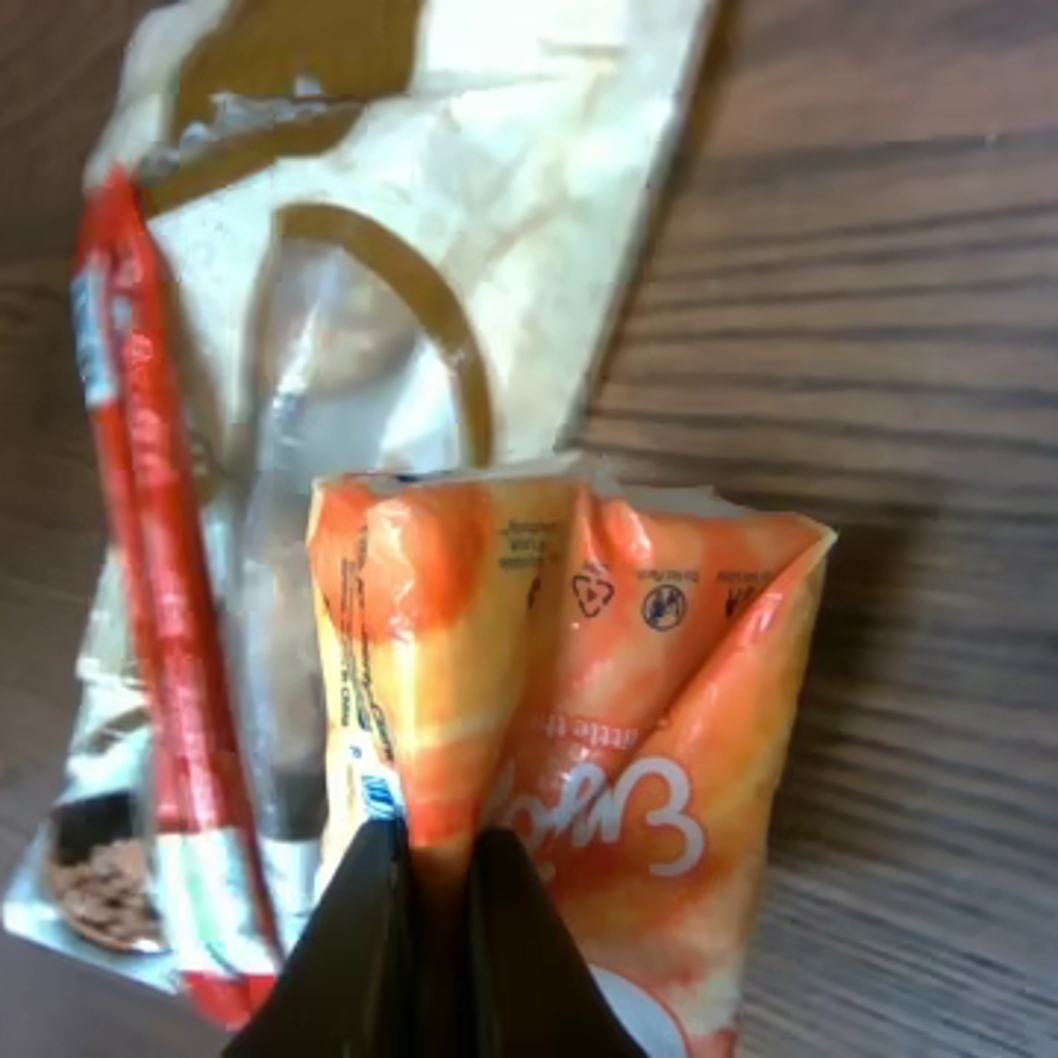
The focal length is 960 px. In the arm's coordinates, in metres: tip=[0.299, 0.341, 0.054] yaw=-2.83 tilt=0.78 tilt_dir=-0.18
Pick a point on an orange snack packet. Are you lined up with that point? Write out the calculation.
Orange snack packet: pixel (618, 692)
Going straight down, the gripper lands at: (730, 731)
Error right in the picture ≈ 0.010 m (measured parallel to the ground, though from here the point appears left of the landing spot)
Error up in the picture ≈ 0.017 m
Picture right, in the arm's axes = (cos(yaw), sin(yaw)) = (cos(-2.83), sin(-2.83)) = (-0.952, -0.307)
Picture up, in the arm's axes = (-sin(yaw), cos(yaw)) = (0.307, -0.952)
Move = error right * picture right + error up * picture up = 0.010 * (-0.952, -0.307) + 0.017 * (0.307, -0.952) = (-0.004, -0.019) m
Target = tip + move = (0.299, 0.341) + (-0.004, -0.019) = (0.295, 0.322) m
Length of the move = sqrt((-0.004)^2 + (-0.019)^2) = 0.019 m
Lined up (within 0.02 m)? 0.019 < 0.02, so yes
